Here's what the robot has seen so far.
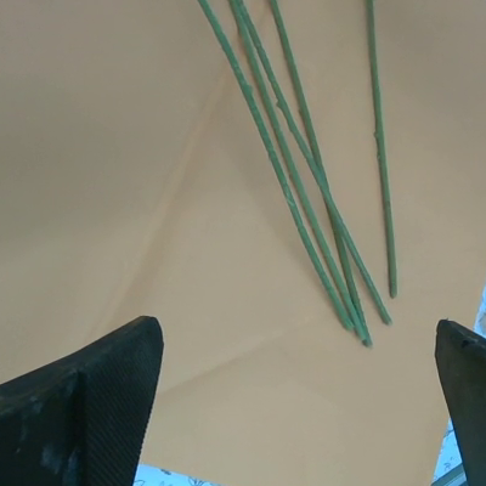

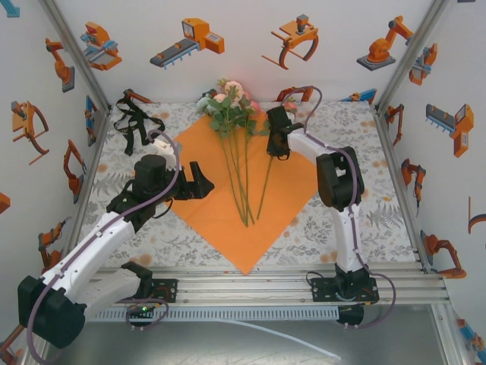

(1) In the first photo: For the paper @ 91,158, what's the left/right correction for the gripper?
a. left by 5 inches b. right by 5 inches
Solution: a
